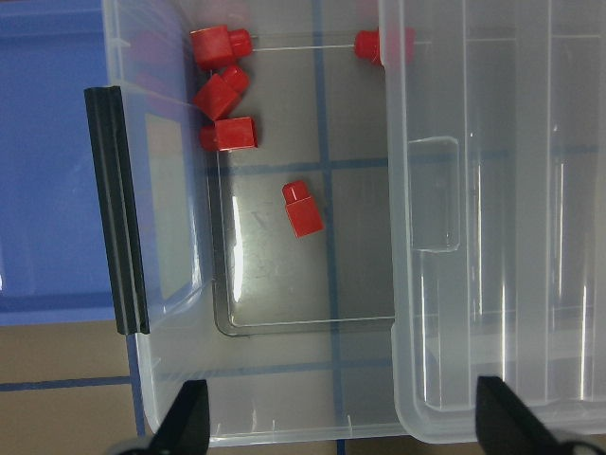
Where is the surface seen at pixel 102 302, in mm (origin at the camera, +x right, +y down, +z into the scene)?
(-227, 82, 492)

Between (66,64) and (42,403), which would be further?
(42,403)

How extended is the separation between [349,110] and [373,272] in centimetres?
18.6

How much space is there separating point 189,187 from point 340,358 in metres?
0.266

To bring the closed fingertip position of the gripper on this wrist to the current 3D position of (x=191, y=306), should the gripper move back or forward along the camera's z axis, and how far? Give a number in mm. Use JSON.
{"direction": "forward", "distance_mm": 272}

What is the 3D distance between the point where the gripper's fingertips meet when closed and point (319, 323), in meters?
0.362

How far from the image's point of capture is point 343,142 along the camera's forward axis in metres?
0.489

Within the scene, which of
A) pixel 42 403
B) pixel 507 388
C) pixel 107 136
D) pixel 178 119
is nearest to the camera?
pixel 507 388

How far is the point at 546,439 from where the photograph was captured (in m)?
0.110

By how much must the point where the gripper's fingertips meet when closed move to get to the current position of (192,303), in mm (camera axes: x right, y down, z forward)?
(-124, 16, 276)

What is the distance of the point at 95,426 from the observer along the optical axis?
53.2 cm

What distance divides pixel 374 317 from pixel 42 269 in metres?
0.387

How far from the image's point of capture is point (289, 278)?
0.510 m

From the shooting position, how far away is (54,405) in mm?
527

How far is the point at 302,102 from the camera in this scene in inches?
18.95

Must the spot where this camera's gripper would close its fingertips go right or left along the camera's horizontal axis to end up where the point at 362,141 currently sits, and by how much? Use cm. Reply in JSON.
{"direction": "right", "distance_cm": 5.1}

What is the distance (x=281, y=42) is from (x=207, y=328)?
32.4 centimetres

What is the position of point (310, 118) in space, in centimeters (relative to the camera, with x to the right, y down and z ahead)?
(0.5, -12.3, 48.4)

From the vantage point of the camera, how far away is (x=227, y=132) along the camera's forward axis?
1.475 feet

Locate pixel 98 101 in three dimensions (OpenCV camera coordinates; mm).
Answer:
(-142, -88, 302)

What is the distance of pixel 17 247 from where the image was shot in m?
0.496

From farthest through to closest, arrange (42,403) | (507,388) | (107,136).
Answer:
(42,403) → (107,136) → (507,388)

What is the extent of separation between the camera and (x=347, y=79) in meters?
0.479

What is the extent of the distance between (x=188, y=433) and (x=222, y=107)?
37.4cm

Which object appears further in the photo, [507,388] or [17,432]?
[17,432]

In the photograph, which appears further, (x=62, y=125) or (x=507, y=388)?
(x=62, y=125)

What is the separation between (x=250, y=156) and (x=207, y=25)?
138 mm
